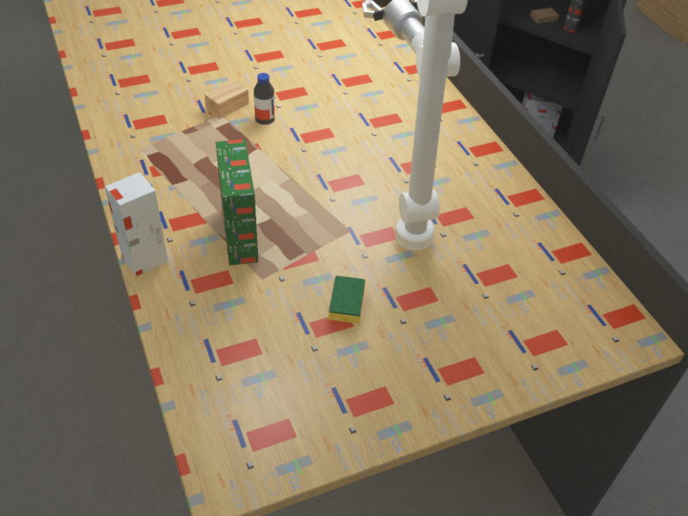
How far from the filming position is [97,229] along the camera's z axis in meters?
2.771

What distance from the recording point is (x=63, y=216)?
2.808 metres

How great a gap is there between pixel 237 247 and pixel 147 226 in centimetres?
18.4

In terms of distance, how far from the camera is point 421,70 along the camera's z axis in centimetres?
138.5

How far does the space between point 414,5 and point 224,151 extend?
510 millimetres

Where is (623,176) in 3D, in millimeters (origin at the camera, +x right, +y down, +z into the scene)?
(1141, -332, 3109)

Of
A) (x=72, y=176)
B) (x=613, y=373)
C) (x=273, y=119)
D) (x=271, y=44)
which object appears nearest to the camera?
(x=613, y=373)

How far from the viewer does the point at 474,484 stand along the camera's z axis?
215.6cm

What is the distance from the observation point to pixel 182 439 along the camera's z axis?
51.63 inches

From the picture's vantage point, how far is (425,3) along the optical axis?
1.286 metres

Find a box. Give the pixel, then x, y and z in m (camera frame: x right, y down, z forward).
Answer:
(137, 223), at (-0.399, -0.067, 1.466)

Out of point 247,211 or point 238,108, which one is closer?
point 247,211

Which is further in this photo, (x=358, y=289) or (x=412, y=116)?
(x=412, y=116)

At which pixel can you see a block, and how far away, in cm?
[226, 99], 190.6 cm

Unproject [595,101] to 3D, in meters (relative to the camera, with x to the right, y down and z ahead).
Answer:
(0.871, -0.541, 2.635)

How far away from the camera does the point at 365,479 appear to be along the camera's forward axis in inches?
84.70

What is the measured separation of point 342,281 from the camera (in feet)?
5.038

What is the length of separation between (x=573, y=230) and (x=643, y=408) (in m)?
0.416

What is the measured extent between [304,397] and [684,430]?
1466 millimetres
